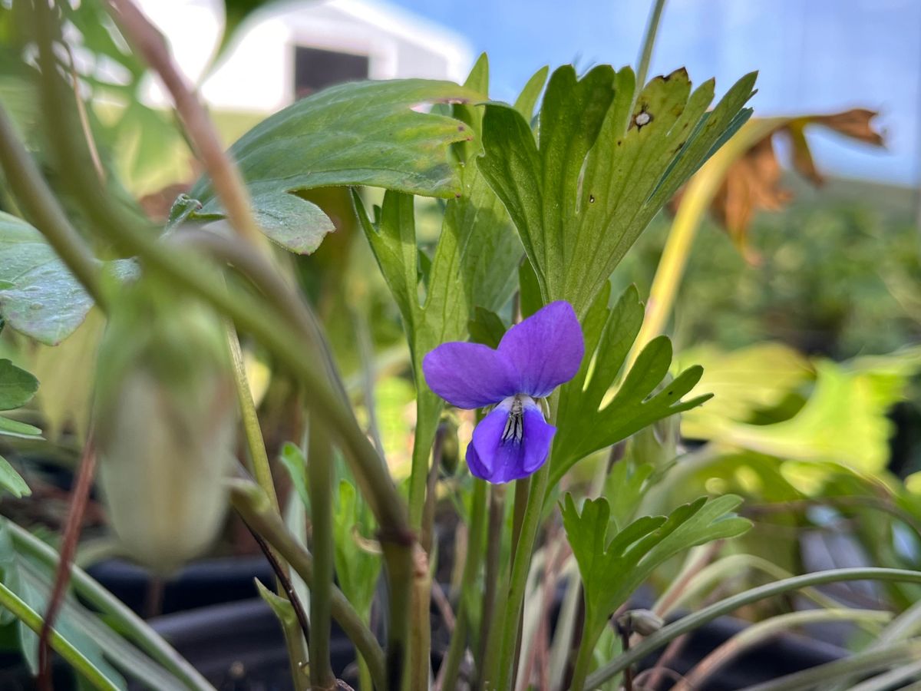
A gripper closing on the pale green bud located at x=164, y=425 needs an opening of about 0.013 meters.
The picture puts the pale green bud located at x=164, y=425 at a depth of 0.116 meters.
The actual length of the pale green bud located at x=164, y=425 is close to 0.027 meters.
